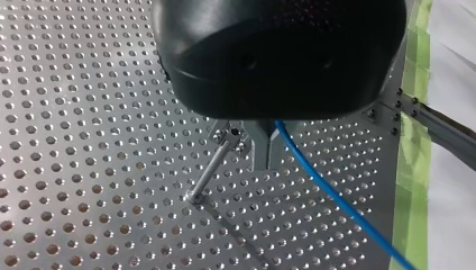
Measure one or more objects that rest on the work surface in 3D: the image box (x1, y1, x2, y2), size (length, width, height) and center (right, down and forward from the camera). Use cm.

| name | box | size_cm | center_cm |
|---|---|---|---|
| silver metal rod | [186, 141, 231, 204] | [1.3, 0.8, 10.7] | [-2.7, 3.6, 29.3] |

